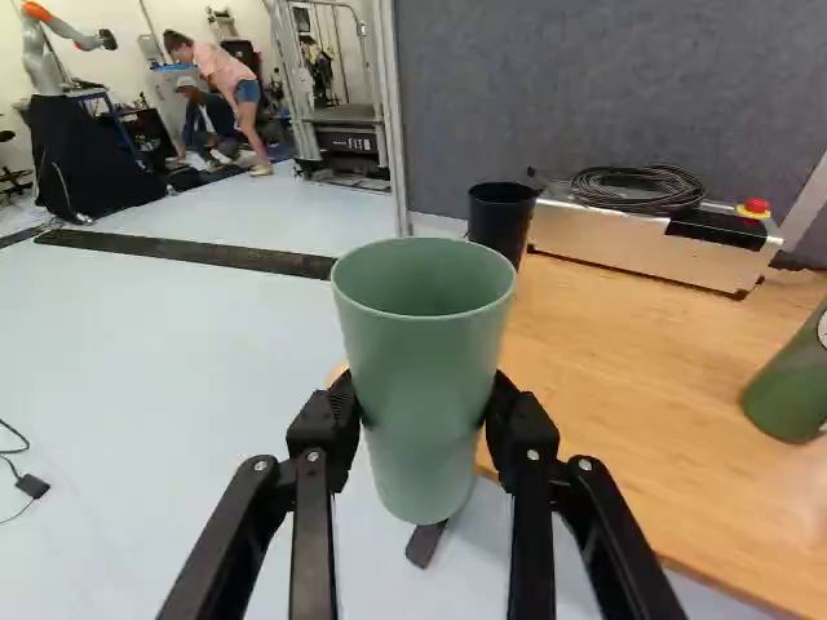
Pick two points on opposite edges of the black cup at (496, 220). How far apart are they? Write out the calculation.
Actual size ≈ 7.9 cm
Edges: (469, 214), (528, 228)
Apparent size = √((528 − 469)² + (228 − 214)²) = 61 px
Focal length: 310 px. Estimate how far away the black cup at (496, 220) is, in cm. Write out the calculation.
Distance = focal length × actual size ÷ apparent size = 310 × 7.9 ÷ 61 = 40.1 cm
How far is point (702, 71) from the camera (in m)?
0.485
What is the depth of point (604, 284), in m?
0.517
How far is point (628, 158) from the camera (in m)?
0.606
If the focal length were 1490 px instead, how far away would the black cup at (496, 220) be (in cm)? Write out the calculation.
Distance = focal length × actual size ÷ apparent size = 1490 × 7.9 ÷ 61 = 193.0 cm
